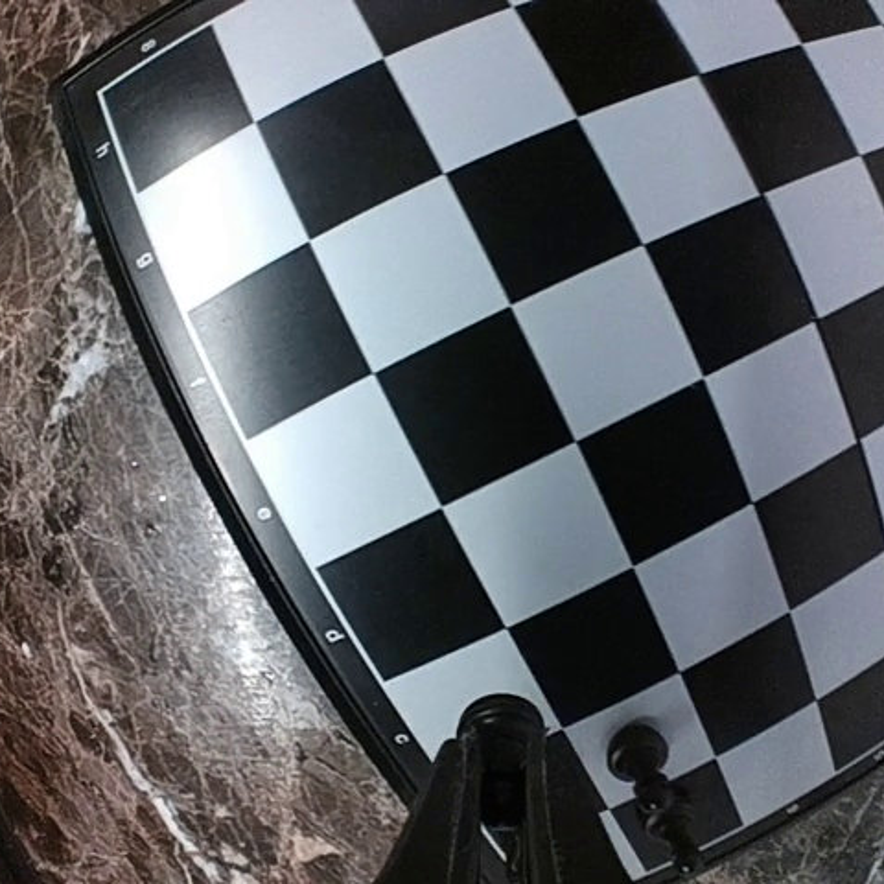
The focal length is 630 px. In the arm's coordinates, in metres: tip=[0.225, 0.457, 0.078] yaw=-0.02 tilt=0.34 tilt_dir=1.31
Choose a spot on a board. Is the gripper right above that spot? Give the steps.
Board: at (535, 369)
Spot straight below the gripper: (502, 763)
Gap right in the picture ≈ 0.011 m
Gap up in the picture ≈ 0.063 m
Picture right, in the arm's axes = (cos(yaw), sin(yaw)) = (cos(-0.02), sin(-0.02)) = (1.000, -0.020)
Picture up, in the arm's axes = (-sin(yaw), cos(yaw)) = (0.020, 1.000)
Move = gap right · picture right + gap up · picture up = 0.011 · (1.000, -0.020) + 0.063 · (0.020, 1.000) = (0.012, 0.063) m
New position = tip + move = (0.225, 0.457) + (0.012, 0.063) = (0.237, 0.520) m
Distance to move = √(0.012² + 0.063²) = 0.064 m
Lined up (within 0.02 m)? 0.064 ≥ 0.02, so no
